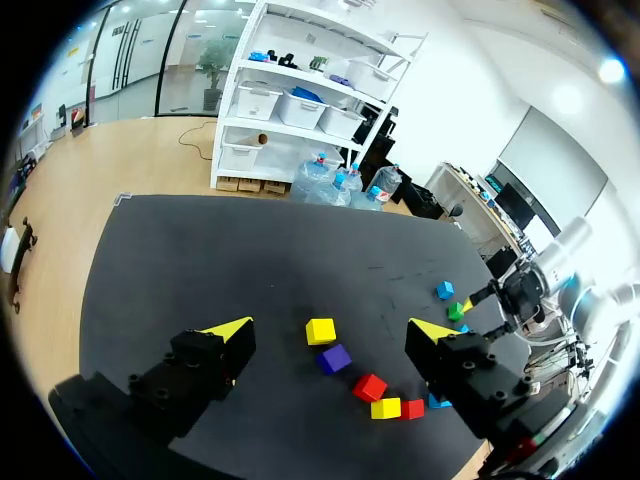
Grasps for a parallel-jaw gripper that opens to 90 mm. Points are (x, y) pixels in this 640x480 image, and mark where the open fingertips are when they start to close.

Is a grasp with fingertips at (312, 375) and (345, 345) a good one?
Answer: Yes

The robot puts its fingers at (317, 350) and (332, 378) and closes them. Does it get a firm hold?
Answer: Yes

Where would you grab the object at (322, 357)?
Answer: [[310, 370], [349, 352]]

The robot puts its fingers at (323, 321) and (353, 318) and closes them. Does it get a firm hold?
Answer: No

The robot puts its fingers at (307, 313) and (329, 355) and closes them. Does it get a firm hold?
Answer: No

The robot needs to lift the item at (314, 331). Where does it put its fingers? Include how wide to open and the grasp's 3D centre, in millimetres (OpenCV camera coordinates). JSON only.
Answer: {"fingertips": [[294, 335], [339, 333]], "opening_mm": 69, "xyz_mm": [-17, 126, 275]}

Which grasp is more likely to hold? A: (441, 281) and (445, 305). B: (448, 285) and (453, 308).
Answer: A

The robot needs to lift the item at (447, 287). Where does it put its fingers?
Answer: [[436, 282], [449, 302]]

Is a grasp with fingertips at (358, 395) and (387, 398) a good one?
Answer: No

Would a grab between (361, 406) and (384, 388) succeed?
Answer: Yes

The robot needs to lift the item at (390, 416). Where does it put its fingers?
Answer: [[362, 371], [383, 423]]

